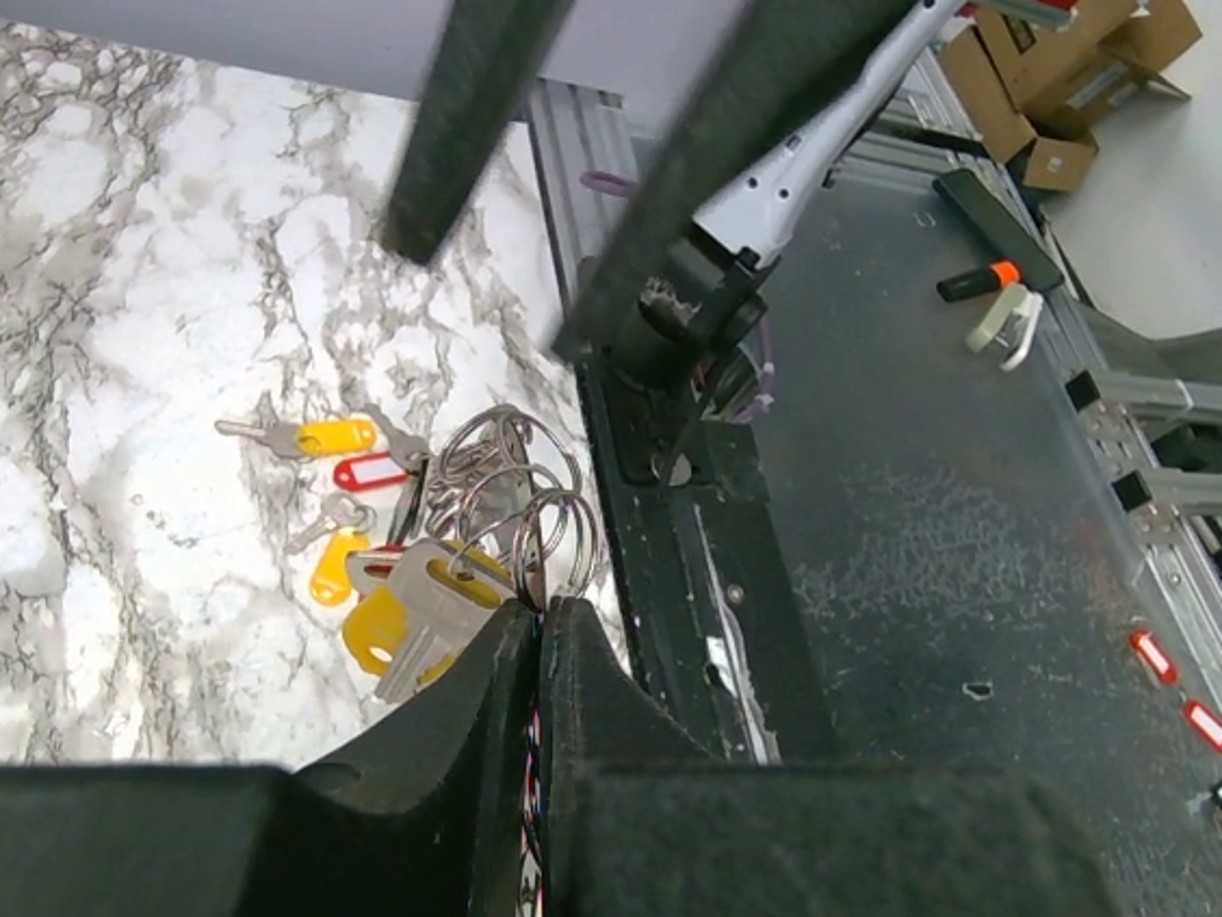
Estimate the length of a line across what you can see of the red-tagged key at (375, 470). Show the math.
Real size ≈ 3.9 cm
Edge pixels: (334, 478), (398, 466)
Apparent size = √((398 - 334)² + (478 - 466)²) = 65 px
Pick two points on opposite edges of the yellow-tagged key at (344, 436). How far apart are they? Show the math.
Real size ≈ 4.6 cm
Edge pixels: (297, 442), (375, 433)
Apparent size = √((375 - 297)² + (442 - 433)²) = 79 px
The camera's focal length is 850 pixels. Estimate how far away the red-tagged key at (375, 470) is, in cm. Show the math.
Distance from the camera = focal length · real size / apparent size = 850 · 3.9 / 65 = 51.0 cm
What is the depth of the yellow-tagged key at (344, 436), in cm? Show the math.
Distance from the camera = focal length · real size / apparent size = 850 · 4.6 / 79 = 49.5 cm
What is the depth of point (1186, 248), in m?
2.19
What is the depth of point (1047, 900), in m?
0.03
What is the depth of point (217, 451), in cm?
48.4
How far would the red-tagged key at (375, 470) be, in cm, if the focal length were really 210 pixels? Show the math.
Distance from the camera = focal length · real size / apparent size = 210 · 3.9 / 65 = 12.6 cm
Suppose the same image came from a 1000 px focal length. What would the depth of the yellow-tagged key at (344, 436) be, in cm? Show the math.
Distance from the camera = focal length · real size / apparent size = 1000 · 4.6 / 79 = 58.2 cm
